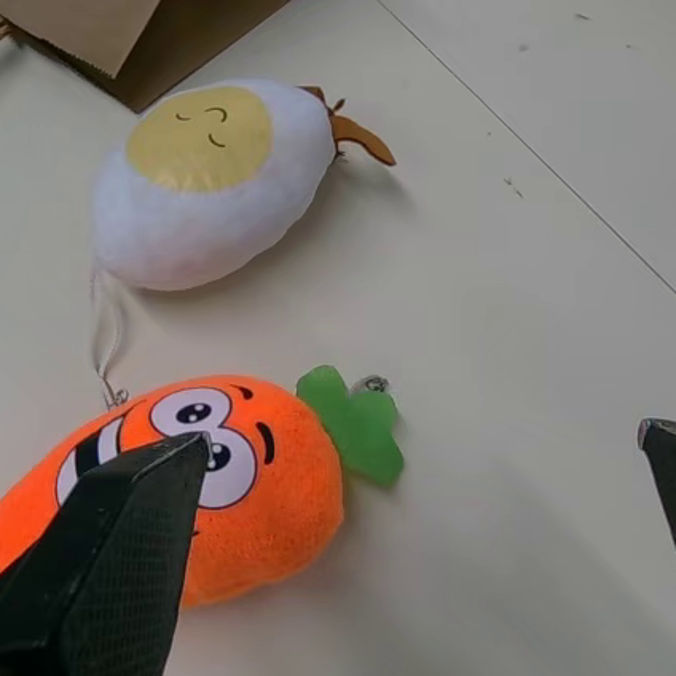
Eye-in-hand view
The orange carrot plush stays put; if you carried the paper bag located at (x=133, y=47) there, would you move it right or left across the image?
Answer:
right
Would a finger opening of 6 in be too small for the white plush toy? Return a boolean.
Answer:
False
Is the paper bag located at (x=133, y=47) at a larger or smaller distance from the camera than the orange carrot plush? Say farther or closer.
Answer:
farther
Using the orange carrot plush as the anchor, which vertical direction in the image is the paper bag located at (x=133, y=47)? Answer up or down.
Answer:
up
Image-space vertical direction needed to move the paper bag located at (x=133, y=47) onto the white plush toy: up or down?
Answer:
down
